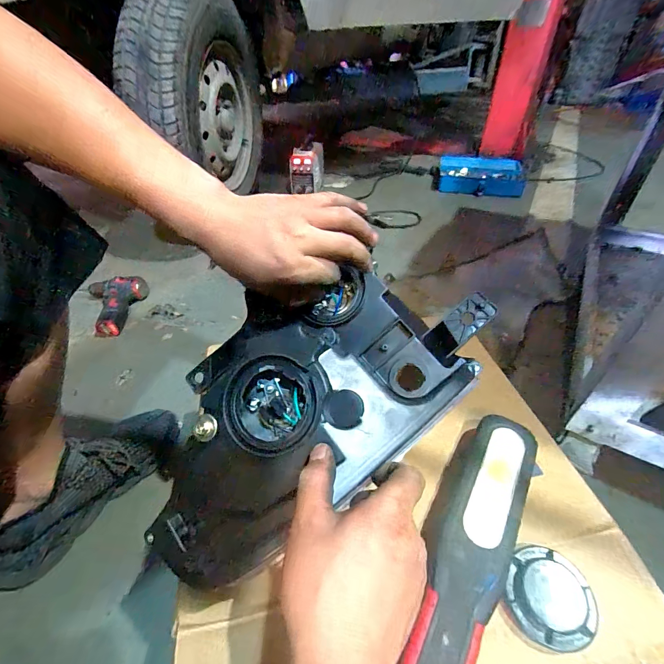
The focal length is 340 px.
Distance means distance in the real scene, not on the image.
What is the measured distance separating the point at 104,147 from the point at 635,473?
78.4cm

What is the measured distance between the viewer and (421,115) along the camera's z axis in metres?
1.98

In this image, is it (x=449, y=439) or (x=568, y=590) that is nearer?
(x=568, y=590)

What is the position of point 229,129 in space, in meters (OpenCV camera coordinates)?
(-0.323, -0.639, 1.084)

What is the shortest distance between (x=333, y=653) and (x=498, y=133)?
7.317 ft

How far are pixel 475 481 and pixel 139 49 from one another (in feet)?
3.44

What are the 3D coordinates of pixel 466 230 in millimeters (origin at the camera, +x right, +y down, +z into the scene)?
(545, -408, 1389)

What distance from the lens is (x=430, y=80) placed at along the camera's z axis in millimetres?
1716

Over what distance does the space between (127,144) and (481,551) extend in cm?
43.3

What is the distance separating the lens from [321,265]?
29.2 centimetres

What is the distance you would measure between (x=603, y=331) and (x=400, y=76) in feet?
5.50

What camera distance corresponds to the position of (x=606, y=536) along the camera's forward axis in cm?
31.6

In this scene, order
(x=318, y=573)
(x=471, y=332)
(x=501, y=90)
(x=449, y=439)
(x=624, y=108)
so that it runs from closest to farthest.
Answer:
(x=318, y=573) → (x=471, y=332) → (x=449, y=439) → (x=501, y=90) → (x=624, y=108)

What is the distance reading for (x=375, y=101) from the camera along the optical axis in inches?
77.87

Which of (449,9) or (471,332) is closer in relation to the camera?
(471,332)

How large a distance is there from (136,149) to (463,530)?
0.41m

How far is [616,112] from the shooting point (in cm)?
206.6

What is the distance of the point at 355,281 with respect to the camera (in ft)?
1.20

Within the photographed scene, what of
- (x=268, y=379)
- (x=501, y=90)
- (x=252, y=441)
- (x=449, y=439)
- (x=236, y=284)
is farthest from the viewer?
(x=501, y=90)

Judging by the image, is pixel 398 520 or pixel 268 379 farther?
pixel 268 379

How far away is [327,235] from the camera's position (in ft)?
0.95

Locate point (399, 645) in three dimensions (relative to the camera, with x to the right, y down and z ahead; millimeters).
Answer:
(35, 166, 181)

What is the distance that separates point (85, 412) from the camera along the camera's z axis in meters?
0.66
